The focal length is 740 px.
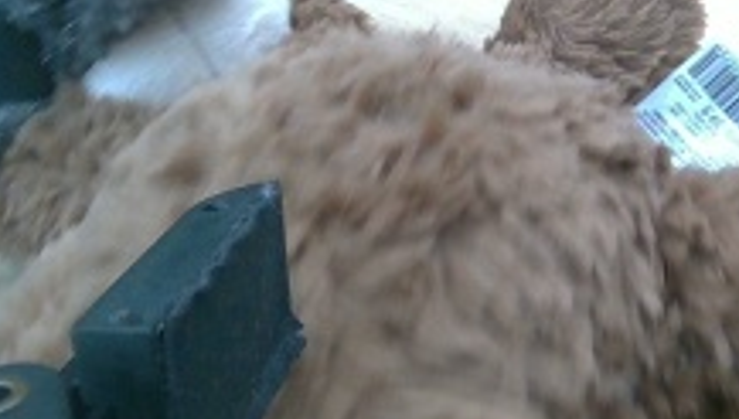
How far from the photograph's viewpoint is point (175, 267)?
7.5cm

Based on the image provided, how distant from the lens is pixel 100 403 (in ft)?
0.22

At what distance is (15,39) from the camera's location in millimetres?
215

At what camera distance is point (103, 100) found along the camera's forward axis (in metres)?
0.22

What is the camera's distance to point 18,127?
0.23 metres

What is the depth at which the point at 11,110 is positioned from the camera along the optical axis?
0.740 ft

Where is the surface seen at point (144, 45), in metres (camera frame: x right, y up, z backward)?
(-0.061, 0.045, -0.214)

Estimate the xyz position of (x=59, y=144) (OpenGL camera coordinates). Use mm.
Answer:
(-86, 19, -224)

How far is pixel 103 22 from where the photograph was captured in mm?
211

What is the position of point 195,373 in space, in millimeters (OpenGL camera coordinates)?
(-15, -15, -70)

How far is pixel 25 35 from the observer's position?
0.22 m

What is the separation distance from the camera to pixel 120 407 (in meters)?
0.07
